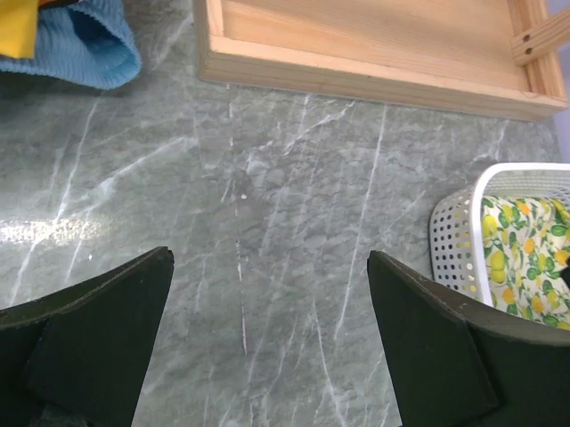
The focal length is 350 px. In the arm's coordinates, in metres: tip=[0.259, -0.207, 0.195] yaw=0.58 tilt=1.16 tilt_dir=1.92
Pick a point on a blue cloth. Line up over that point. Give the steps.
Blue cloth: at (89, 44)
Spot straight below the gripper: (185, 274)
Offset right in the picture ≈ -0.091 m
Offset up in the picture ≈ 0.157 m
Picture right, in the arm's axes = (cos(yaw), sin(yaw)) = (cos(0.58), sin(0.58)) = (0.836, 0.548)
Picture up, in the arm's axes = (-sin(yaw), cos(yaw)) = (-0.548, 0.836)
Move = offset right · picture right + offset up · picture up = -0.091 · (0.836, 0.548) + 0.157 · (-0.548, 0.836) = (-0.162, 0.081) m
New position = tip + move = (0.259, -0.207) + (-0.162, 0.081) = (0.097, -0.126) m
Length of the move = √((-0.162)² + 0.081²) = 0.181 m
Lined up before moving (within 0.02 m)? 0.181 ≥ 0.02, so no
